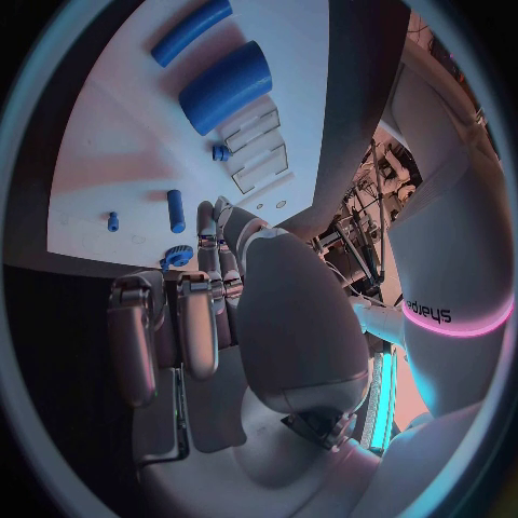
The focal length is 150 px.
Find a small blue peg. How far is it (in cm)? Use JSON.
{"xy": [176, 212], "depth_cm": 13.2}
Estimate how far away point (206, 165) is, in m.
0.137
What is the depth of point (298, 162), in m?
0.194
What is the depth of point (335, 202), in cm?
40.3
